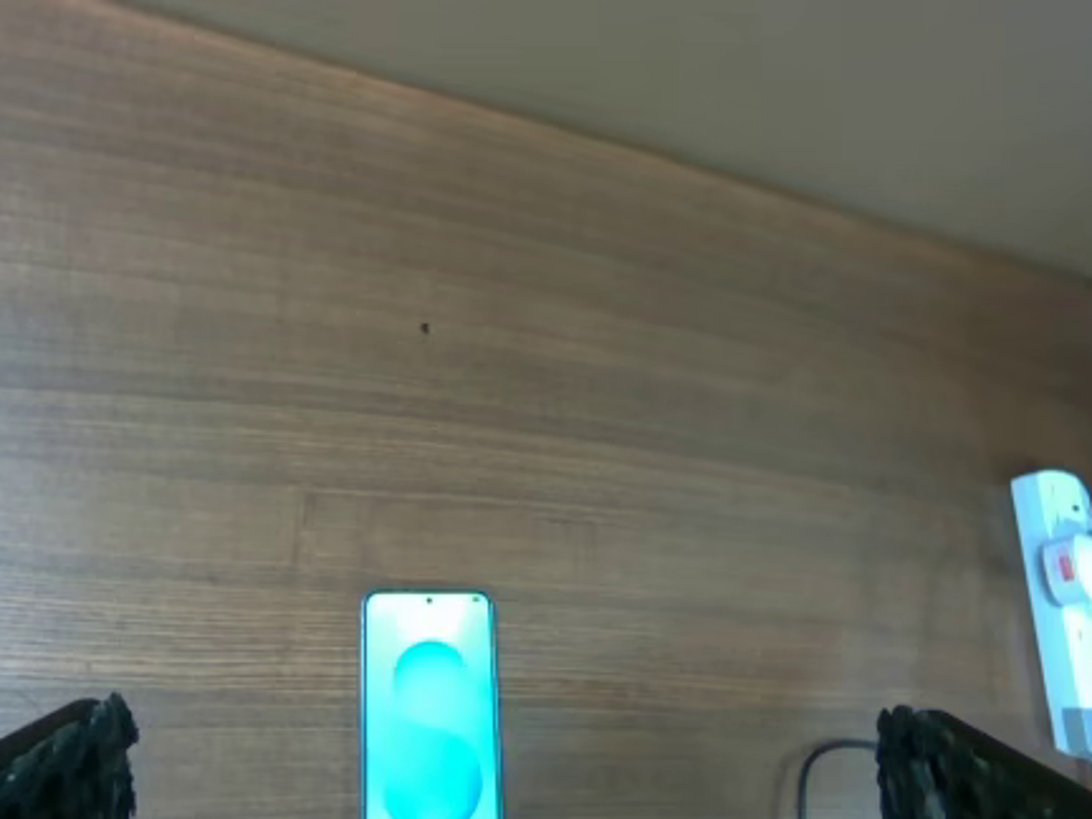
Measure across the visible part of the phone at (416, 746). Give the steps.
Actual size ~ 6.9 cm
Endpoints: (363, 747), (499, 745)
Apparent size = sqrt((499 - 363)**2 + (747 - 745)**2) = 136 px
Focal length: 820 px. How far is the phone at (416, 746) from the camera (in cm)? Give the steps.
Distance from the camera = focal length * actual size / apparent size = 820 * 6.9 / 136 = 41.6 cm
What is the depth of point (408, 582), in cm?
43.5
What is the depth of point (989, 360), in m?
0.666
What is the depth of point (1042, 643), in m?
0.587
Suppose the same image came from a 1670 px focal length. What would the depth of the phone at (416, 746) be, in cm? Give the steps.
Distance from the camera = focal length * actual size / apparent size = 1670 * 6.9 / 136 = 84.7 cm
